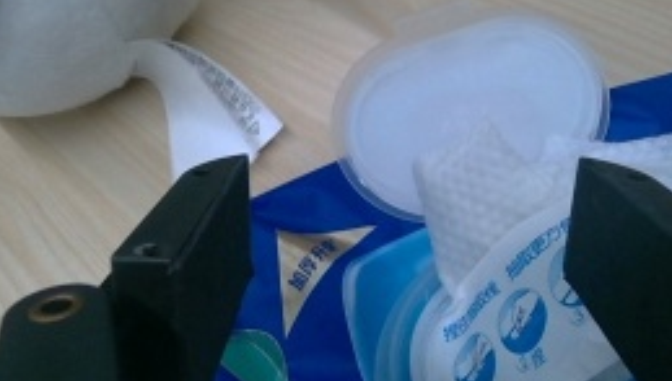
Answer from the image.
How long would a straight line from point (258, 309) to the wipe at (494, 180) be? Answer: Approx. 72 mm.
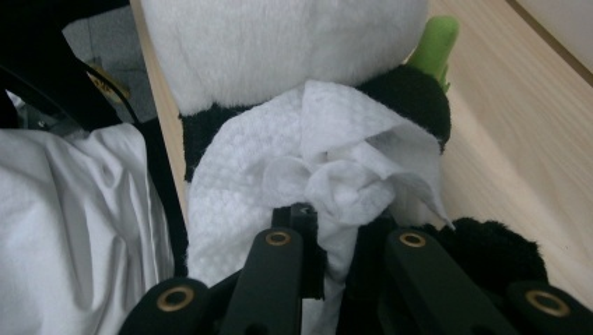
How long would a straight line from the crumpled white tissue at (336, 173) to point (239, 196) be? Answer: Approx. 35 mm.
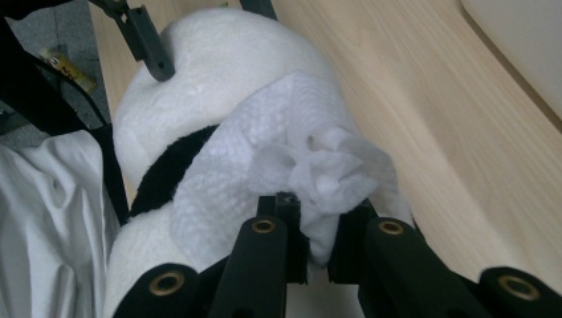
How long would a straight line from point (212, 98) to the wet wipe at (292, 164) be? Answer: Approx. 75 mm.
